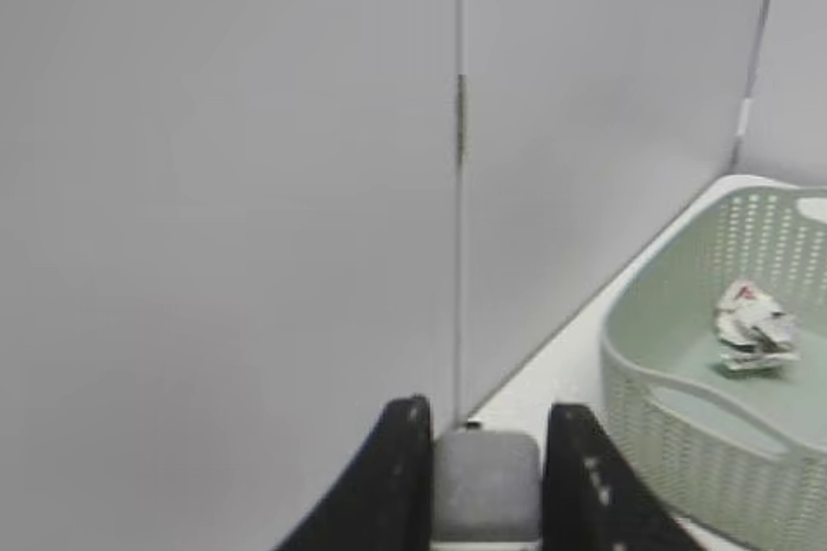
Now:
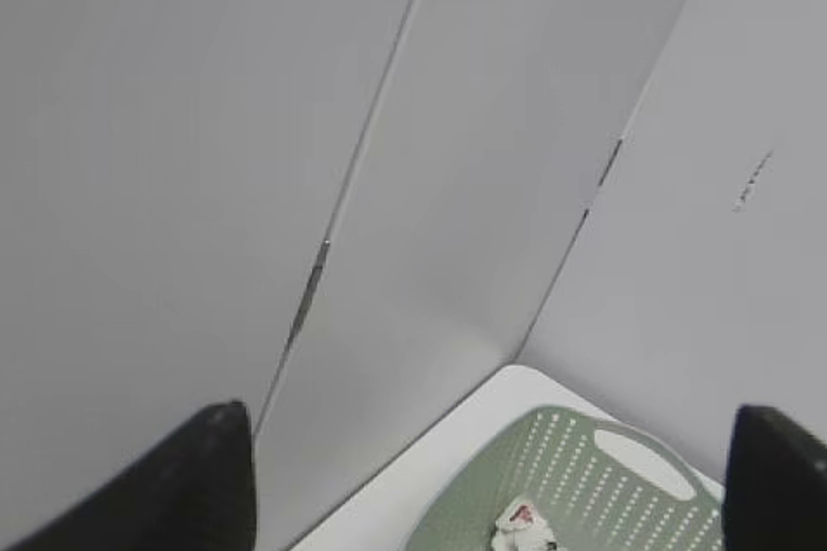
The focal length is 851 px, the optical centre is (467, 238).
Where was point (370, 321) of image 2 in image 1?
[536, 140]
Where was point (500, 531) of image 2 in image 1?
[723, 311]
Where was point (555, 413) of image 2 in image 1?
[753, 193]
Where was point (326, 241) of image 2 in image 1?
[460, 73]
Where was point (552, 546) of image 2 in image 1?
[777, 315]
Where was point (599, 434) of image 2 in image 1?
[803, 203]
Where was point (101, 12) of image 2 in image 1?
out of view
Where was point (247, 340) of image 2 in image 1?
[416, 165]
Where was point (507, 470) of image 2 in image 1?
[716, 255]
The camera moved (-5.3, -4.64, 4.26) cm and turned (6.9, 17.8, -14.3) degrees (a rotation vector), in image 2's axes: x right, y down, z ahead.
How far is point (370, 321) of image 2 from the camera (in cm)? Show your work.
In image 1: (536, 140)
Lens distortion: small
Without the rotation = (536, 140) rotated by (-6.9, -17.8, 14.3) degrees = (281, 229)
Parallax in y = 229 − 321 = -92 px
Pixels from centre = 229 − 238 = -9 px
Depth = (focal length × move down − pixels from centre × move ahead) / parallax = (851 × (-4.64) − (-9) × 4.26) / (-92) = (-3948.64 − (-38.34)) / (-92) = -3910.3 / (-92) = 42.5 cm
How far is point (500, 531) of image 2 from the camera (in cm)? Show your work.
In image 1: (723, 311)
Lens distortion: small
Without the rotation = (723, 311) rotated by (-6.9, -17.8, 14.3) degrees = (418, 438)
Parallax in y = 438 − 531 = -93 px
Pixels from centre = 438 − 238 = 200 px
Depth = (focal length × move down − pixels from centre × move ahead) / parallax = (851 × (-4.64) − 200 × 4.26) / (-93) = (-3948.64 − 852) / (-93) = -4800.64 / (-93) = 51.6 cm
